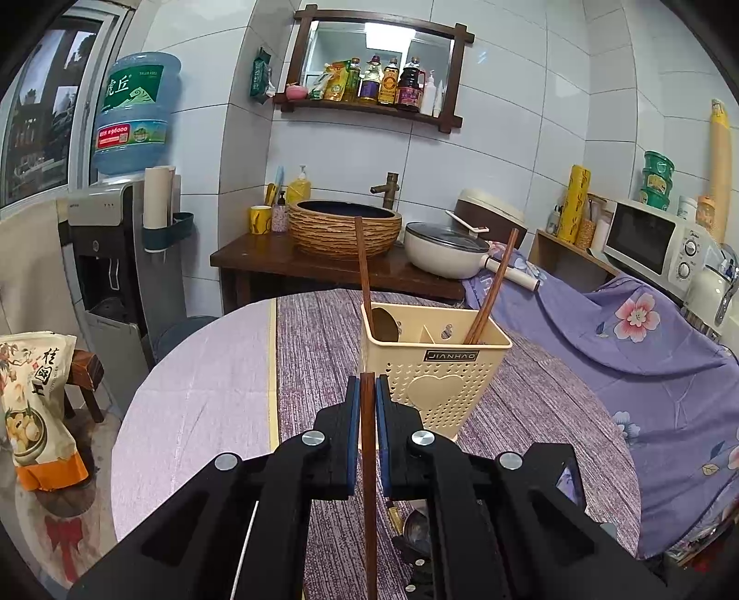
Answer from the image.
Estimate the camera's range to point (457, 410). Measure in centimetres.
28.8 centimetres
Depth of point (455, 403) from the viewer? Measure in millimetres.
281 millimetres
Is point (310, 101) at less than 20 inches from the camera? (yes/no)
No
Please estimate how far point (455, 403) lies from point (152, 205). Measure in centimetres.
79.8 centimetres
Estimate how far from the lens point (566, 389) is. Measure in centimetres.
43.0 centimetres
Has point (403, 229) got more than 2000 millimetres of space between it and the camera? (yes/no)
No
